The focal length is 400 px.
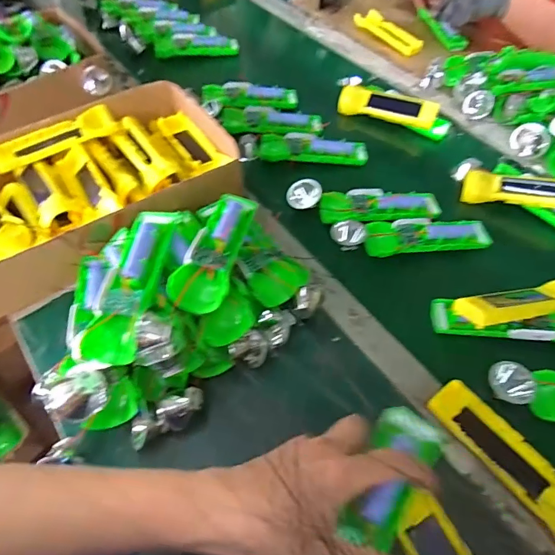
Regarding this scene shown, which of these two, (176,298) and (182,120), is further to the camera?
(182,120)

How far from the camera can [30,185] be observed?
0.529 metres

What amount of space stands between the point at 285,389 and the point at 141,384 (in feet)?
0.506

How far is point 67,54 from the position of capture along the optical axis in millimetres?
665

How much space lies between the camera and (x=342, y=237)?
52.8cm

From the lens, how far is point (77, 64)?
649 mm

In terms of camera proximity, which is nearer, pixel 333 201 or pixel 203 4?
pixel 333 201

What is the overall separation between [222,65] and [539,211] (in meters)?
0.657

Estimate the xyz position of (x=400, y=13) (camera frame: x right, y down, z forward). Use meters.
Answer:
(0.289, -0.622, 0.953)

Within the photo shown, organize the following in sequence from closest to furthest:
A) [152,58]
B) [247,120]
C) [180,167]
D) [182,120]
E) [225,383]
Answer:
[225,383]
[180,167]
[182,120]
[247,120]
[152,58]

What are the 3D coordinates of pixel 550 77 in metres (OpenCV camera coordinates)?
(0.484, -0.355, 0.715)

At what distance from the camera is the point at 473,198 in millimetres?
586

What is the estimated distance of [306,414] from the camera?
0.448 meters

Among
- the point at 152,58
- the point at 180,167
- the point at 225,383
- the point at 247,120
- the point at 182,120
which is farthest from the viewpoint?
the point at 152,58

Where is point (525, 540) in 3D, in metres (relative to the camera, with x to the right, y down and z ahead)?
(0.215, 0.228, 0.351)

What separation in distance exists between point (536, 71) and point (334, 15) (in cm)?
45.9

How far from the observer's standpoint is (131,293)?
371mm

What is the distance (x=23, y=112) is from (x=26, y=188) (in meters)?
0.175

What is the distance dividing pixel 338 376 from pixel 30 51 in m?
0.670

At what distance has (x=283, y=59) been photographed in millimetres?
1088

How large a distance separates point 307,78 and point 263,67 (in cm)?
14.2

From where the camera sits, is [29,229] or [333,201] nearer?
[29,229]

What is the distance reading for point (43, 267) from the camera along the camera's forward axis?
0.481 m
